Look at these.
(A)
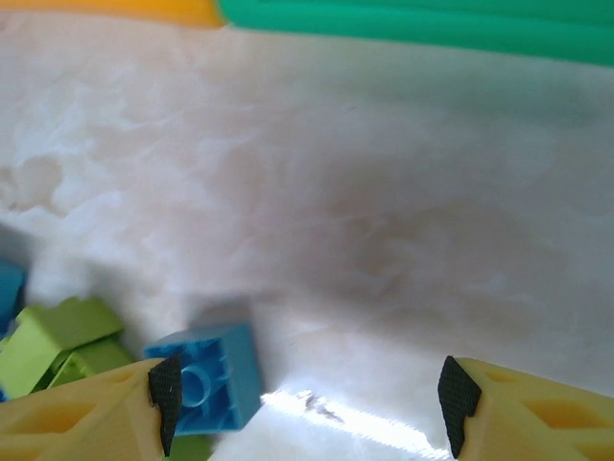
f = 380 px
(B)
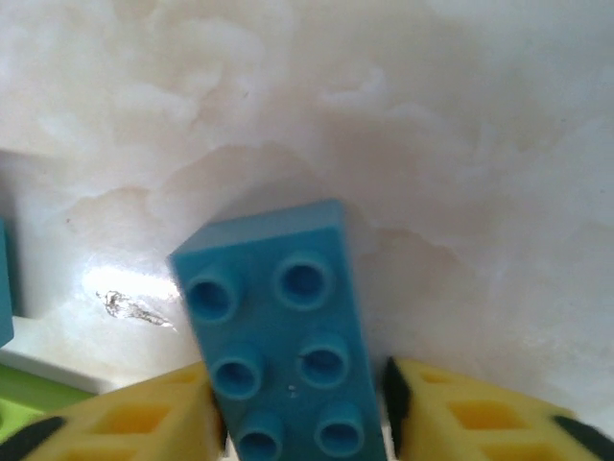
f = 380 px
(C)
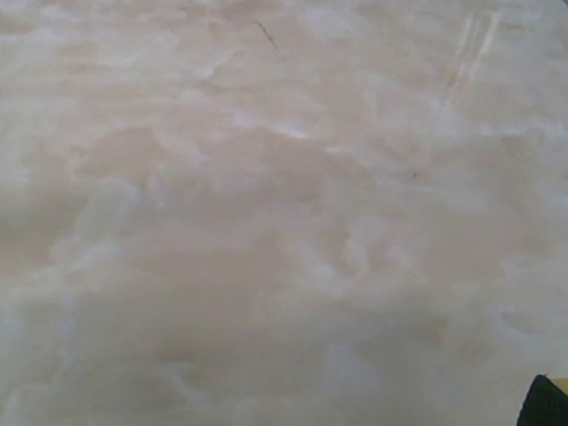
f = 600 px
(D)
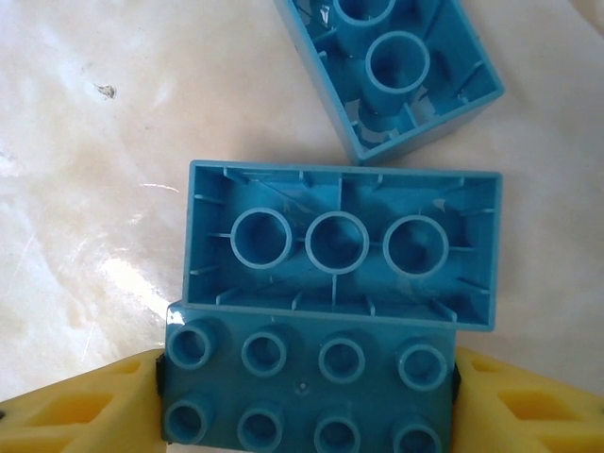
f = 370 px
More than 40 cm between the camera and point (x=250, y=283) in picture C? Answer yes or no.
no

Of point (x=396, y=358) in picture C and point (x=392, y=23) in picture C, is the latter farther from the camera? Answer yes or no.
yes

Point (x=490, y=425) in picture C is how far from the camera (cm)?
About 18.4 cm from the camera.

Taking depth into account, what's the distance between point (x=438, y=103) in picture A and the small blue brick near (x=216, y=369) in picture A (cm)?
It comes to 11.8 cm.

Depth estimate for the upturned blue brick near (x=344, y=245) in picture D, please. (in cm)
Roughly 8.7 cm.

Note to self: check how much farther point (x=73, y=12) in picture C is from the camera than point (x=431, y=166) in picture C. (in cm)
Something like 4.8 cm.

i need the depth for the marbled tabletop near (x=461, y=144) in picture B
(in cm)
The depth is 7.5 cm.

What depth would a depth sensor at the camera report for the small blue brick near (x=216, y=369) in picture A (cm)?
13.0 cm from the camera.

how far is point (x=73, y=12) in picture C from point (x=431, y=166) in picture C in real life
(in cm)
I'd say 19.9 cm.

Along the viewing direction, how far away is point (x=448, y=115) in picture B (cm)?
7.4 cm from the camera.

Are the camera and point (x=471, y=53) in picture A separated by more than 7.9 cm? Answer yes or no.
yes

